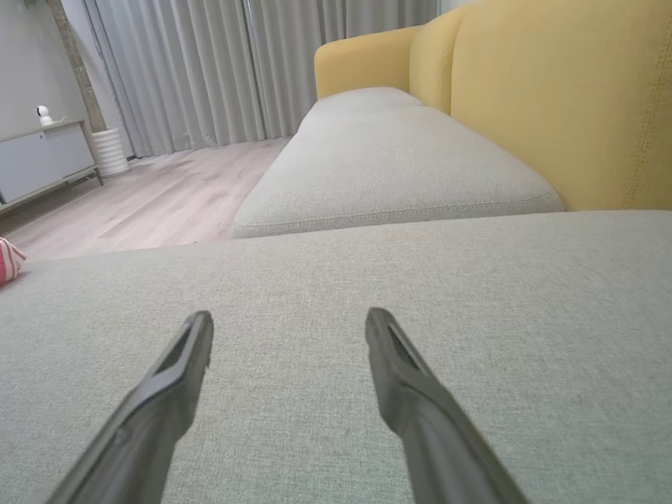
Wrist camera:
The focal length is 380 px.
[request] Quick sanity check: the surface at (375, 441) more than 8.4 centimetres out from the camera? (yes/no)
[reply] Yes.
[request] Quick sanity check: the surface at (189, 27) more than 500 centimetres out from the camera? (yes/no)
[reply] No.
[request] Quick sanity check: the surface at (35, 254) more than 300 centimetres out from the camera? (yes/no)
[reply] No.
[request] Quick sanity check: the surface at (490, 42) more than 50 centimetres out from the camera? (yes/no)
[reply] Yes.
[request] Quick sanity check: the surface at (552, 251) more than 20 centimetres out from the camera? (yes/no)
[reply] Yes.
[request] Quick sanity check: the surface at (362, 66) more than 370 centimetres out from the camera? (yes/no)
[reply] No.
